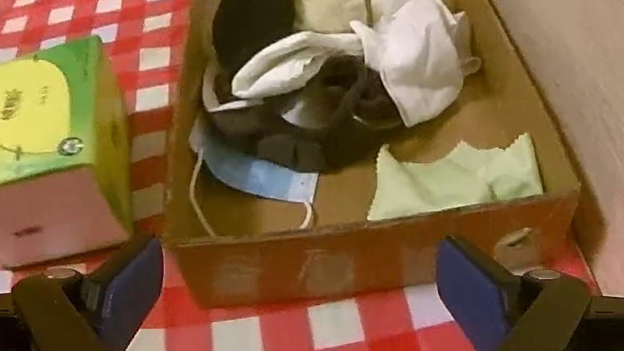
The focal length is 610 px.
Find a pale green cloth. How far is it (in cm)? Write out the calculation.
Pixel: (463, 179)
Endpoints: (376, 185), (538, 164)
Apparent size = √((538 - 376)² + (185 - 164)²) = 163 px
Actual size ≈ 9.8 cm
Depth = focal length · actual size / apparent size = 610 · 9.8 / 163 = 36.7 cm
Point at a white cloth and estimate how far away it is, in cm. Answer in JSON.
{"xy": [415, 59], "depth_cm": 39.7}
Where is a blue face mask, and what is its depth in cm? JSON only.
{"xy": [260, 179], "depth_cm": 39.2}
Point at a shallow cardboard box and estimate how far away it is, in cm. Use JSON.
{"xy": [366, 260], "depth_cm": 30.4}
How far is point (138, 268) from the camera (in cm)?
11.2
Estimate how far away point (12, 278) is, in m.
0.36
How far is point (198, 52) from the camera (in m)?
0.43
